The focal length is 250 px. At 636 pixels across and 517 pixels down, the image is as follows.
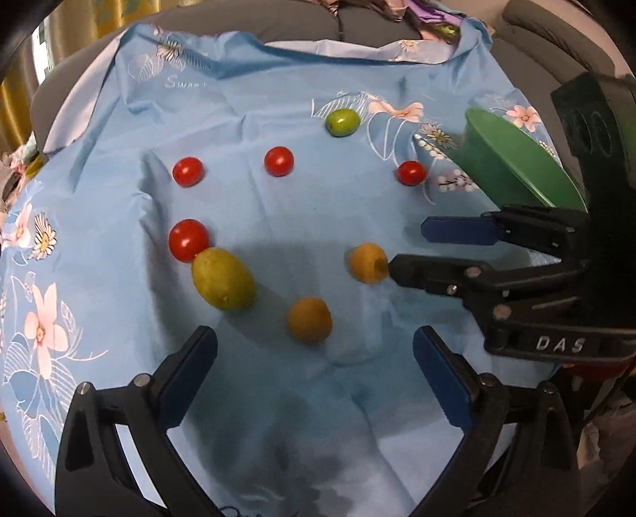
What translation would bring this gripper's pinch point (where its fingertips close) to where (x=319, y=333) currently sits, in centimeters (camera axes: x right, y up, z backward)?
(0.0, -0.6, -0.1)

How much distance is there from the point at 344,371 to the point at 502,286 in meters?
0.101

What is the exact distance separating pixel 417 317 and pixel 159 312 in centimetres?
16.5

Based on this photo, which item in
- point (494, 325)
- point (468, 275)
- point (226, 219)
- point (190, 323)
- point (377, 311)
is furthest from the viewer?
point (226, 219)

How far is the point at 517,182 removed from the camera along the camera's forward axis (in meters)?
0.153

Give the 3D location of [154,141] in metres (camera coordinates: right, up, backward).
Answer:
(-0.177, 0.127, -0.195)

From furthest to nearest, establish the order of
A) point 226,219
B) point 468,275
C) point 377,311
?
point 226,219 → point 377,311 → point 468,275

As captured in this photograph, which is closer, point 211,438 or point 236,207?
point 211,438

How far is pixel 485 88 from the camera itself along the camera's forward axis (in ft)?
1.551

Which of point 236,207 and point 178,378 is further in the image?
point 236,207

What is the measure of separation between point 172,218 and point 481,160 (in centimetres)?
28.9

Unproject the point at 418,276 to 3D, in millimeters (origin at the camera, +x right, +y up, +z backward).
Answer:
(50, -9, -116)

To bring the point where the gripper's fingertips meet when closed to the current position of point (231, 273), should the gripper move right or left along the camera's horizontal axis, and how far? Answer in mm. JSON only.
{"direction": "left", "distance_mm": 49}

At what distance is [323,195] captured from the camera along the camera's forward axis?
210 millimetres

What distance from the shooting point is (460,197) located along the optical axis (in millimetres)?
199

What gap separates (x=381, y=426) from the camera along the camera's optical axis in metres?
0.099

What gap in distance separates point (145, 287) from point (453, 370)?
16.0 centimetres

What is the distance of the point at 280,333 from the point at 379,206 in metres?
0.137

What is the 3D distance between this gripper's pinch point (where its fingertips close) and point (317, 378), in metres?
0.036

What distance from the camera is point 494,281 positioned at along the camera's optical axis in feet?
0.257

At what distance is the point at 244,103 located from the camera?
268mm

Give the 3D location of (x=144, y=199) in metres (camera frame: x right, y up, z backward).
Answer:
(-0.136, 0.047, -0.150)

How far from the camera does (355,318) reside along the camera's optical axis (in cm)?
15.6

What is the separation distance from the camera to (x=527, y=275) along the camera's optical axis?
0.234 feet

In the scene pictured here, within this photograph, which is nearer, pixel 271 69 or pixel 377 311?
pixel 377 311

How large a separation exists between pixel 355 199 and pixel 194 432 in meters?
0.211

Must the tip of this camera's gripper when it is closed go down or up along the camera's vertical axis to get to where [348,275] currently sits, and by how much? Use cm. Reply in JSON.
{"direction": "up", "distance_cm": 2.4}
